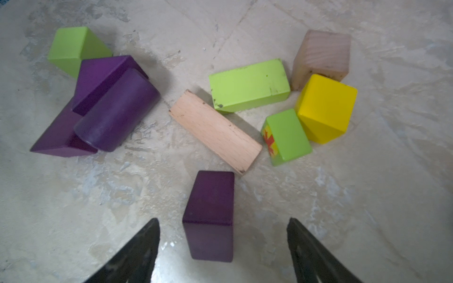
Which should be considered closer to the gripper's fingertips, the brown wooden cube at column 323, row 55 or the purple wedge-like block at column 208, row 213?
the purple wedge-like block
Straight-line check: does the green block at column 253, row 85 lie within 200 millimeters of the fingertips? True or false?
true
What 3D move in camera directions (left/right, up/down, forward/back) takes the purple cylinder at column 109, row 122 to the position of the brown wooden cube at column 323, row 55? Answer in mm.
152 millimeters to the right, then 42 millimeters up, then 6 millimeters back
